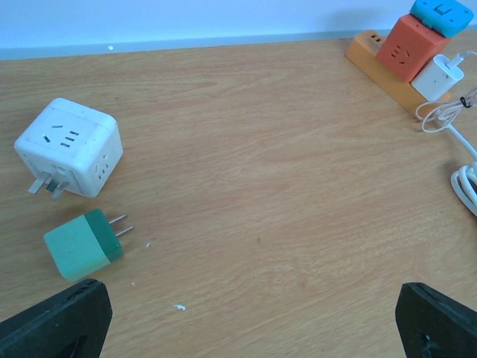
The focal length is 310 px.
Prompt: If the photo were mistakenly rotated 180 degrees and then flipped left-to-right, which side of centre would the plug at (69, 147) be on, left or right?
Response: Left

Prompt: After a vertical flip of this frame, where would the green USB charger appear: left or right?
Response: Left

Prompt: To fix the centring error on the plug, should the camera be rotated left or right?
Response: Left

